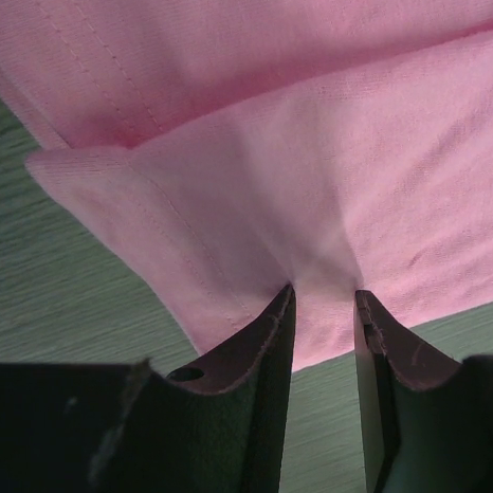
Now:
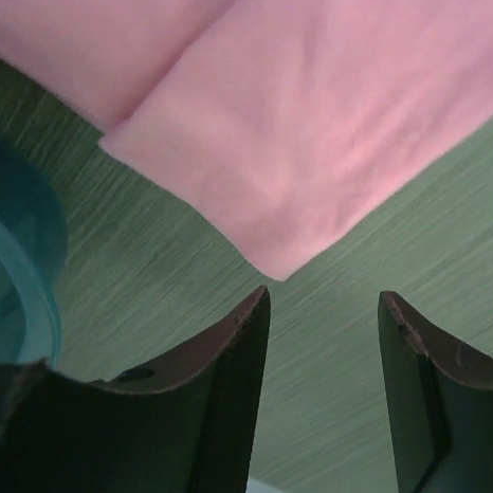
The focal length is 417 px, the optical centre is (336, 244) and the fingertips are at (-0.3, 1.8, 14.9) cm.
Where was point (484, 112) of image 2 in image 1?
out of view
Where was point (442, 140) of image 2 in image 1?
out of view
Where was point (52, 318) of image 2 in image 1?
out of view
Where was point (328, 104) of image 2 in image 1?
[416, 212]
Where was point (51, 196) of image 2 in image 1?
out of view
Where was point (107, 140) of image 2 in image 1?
[56, 168]
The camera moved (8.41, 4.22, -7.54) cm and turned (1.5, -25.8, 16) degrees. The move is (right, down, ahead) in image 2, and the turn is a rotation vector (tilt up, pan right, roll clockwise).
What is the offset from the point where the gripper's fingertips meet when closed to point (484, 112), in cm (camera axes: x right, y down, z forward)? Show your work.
Match in image 1: out of view, so can't triangulate
Estimated depth ~ 18.4 cm
Right of the camera = (x - centre x) * depth / focal length = (484 - 336) * 18.4 / 417 = 6.5 cm
Down from the camera = (y - centre y) * depth / focal length = (112 - 244) * 18.4 / 417 = -5.8 cm
From the fingertips = (right, down, depth) - fingertips = (6.5, -5.8, 18.4) - (-0.3, 1.8, 14.9) = (6.8, -7.6, 3.5) cm
Is that point where the fingertips would close? no
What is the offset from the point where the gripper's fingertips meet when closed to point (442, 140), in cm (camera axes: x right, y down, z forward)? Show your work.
Match in image 1: out of view, so can't triangulate
Estimated depth ~ 19.3 cm
Right of the camera = (x - centre x) * depth / focal length = (442 - 336) * 19.3 / 417 = 4.9 cm
Down from the camera = (y - centre y) * depth / focal length = (140 - 244) * 19.3 / 417 = -4.8 cm
From the fingertips = (right, down, depth) - fingertips = (4.9, -4.8, 19.3) - (-0.3, 1.8, 14.9) = (5.2, -6.6, 4.4) cm
Is that point where the fingertips would close? no
